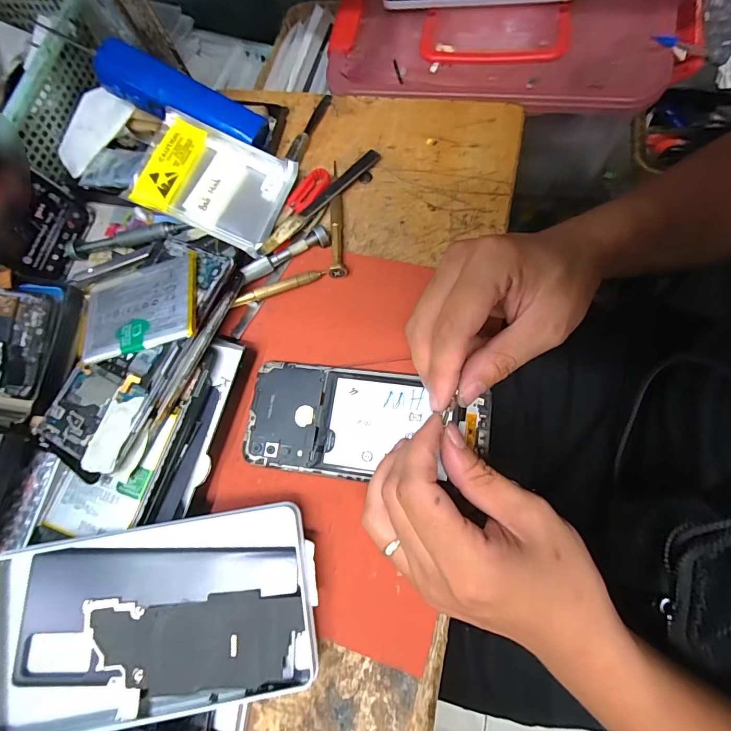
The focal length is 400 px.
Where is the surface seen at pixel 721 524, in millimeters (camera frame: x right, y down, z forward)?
(210, 94, 237)

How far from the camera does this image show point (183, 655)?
23.1 centimetres

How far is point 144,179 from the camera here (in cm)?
30.1

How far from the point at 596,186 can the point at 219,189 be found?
417 millimetres

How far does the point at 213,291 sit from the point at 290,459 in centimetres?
12.5

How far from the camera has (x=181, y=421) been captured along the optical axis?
10.71 inches

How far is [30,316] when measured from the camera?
0.272 metres

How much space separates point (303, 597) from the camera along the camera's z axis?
0.235 meters

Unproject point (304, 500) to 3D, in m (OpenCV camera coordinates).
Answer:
(-0.041, 0.090, 0.266)

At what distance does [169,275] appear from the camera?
27.5 cm

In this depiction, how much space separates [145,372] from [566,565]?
0.265m

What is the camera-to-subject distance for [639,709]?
0.189 m

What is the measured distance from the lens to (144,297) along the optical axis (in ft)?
0.901

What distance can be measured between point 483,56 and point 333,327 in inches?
12.12

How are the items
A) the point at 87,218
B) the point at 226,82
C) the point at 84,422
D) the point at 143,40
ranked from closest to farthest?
the point at 84,422 < the point at 143,40 < the point at 87,218 < the point at 226,82

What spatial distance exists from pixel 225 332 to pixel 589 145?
0.417 meters

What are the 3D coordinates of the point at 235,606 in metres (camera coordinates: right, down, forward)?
(-0.077, 0.143, 0.238)

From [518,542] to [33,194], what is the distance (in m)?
0.409

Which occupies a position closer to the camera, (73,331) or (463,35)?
(73,331)

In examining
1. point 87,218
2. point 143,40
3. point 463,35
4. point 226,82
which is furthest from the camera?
point 226,82

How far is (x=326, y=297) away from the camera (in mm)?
305

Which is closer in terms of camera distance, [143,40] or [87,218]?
[143,40]

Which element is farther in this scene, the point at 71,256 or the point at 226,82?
the point at 226,82
